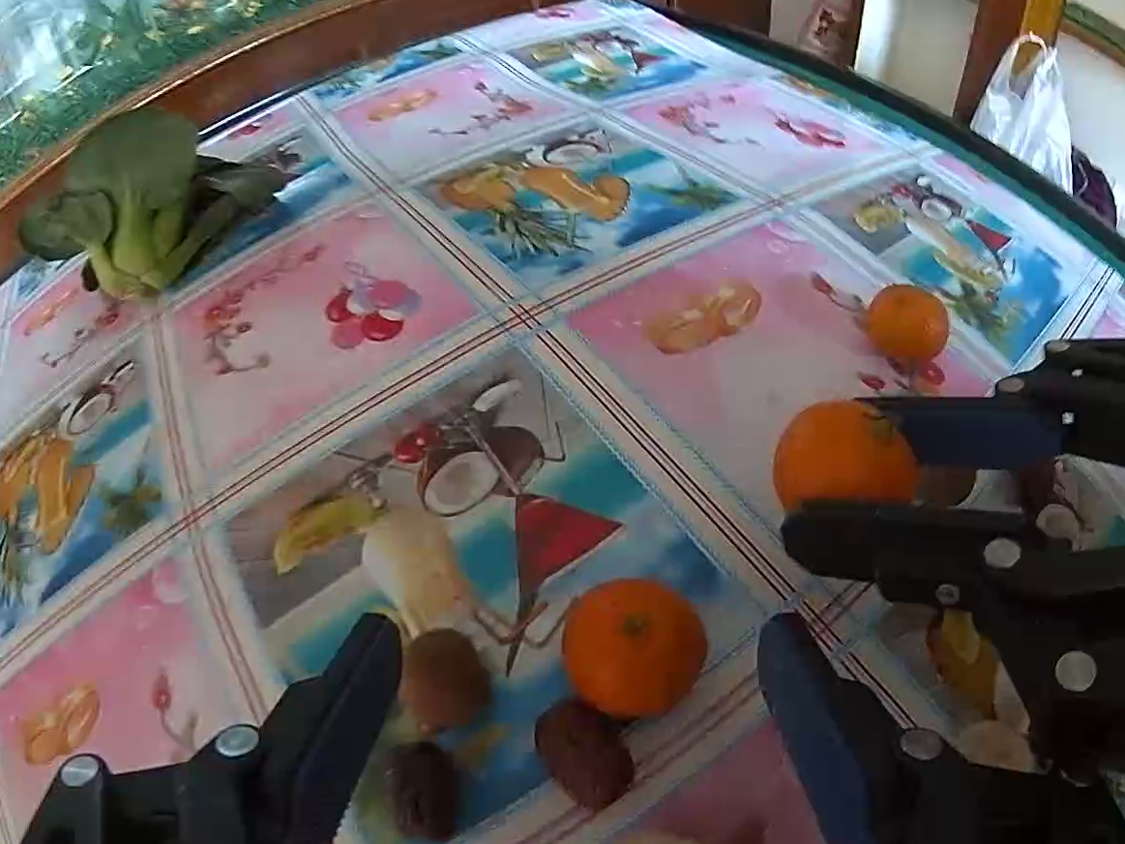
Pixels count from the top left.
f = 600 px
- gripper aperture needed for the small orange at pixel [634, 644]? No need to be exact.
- About 33 millimeters, judging by the image.
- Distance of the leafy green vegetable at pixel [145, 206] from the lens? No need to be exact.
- It's 227 millimeters away.
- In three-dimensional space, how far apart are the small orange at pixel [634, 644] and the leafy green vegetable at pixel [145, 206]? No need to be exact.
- About 312 millimeters apart.
